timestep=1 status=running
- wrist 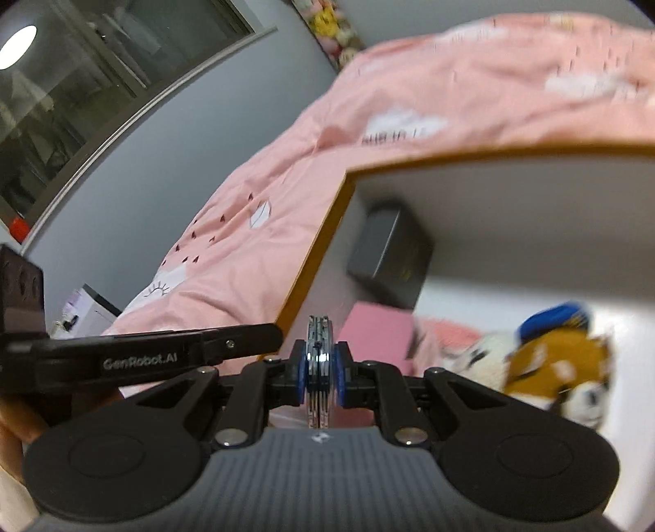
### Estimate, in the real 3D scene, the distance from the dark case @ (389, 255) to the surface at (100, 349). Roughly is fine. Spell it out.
eight inches

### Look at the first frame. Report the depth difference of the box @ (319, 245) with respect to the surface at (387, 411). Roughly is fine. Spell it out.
seven inches

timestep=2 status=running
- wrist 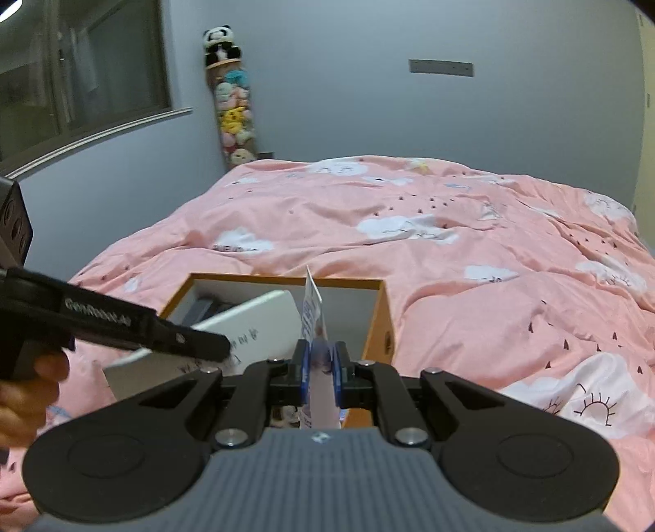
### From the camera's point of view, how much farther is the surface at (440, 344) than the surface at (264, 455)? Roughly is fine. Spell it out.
eleven inches

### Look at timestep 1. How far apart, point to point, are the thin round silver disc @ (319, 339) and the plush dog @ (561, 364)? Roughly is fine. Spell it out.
five inches

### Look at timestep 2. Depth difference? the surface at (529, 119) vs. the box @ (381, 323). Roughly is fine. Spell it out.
forty-seven inches

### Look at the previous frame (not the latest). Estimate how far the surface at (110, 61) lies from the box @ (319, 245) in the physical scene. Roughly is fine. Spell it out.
sixty-three inches

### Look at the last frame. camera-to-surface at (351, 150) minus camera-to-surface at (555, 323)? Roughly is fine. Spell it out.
sixty-nine inches

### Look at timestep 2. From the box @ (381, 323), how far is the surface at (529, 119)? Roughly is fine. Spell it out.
eighty-two inches

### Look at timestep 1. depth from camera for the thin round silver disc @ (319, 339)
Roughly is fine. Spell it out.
five inches

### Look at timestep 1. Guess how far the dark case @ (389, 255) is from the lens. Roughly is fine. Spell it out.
ten inches

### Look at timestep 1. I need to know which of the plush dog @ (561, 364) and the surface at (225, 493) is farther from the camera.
the plush dog @ (561, 364)

